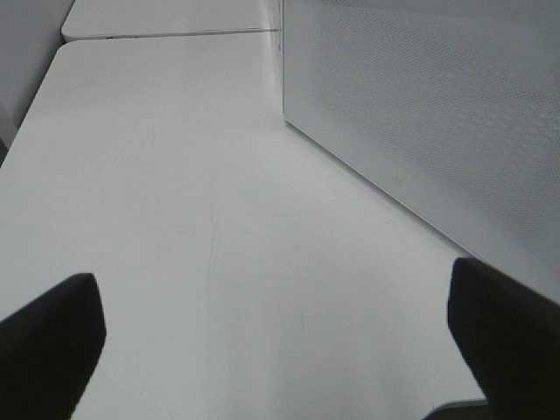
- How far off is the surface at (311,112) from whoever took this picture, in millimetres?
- 498 mm
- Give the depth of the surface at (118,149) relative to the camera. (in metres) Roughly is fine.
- 0.54 m
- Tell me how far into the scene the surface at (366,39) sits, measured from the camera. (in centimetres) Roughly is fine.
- 38 cm
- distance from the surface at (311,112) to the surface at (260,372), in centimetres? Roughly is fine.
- 28 cm
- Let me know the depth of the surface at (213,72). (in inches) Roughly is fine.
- 25 in
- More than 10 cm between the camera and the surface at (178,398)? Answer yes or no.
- Yes
